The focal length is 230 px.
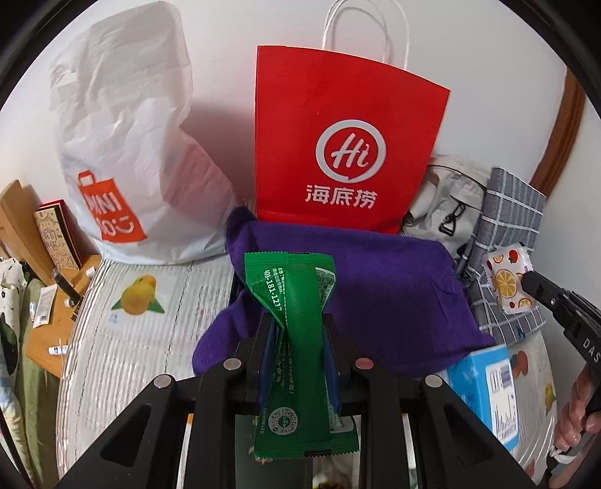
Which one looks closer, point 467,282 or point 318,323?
point 318,323

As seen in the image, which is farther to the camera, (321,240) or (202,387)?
(321,240)

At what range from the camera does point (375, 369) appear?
0.072 meters

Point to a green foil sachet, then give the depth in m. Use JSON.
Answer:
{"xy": [297, 339], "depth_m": 0.101}

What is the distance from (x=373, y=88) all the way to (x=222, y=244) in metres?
0.273

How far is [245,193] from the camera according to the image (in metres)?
0.341

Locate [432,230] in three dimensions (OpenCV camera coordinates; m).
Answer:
(0.232, -0.053, 0.343)

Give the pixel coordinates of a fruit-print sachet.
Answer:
(507, 278)

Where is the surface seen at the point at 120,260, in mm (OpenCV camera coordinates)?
(-275, -1, 283)

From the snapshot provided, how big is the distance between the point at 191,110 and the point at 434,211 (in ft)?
1.424

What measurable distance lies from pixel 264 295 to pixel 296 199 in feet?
0.692

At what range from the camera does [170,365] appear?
21.8cm

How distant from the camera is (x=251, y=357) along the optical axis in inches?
3.12

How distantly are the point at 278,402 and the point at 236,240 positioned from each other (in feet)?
0.818

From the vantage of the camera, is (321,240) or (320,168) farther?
(321,240)

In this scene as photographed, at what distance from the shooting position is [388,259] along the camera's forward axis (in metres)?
0.345

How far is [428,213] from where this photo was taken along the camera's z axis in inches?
13.29

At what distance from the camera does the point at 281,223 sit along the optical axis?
0.329 metres

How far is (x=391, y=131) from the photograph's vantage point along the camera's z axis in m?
0.222
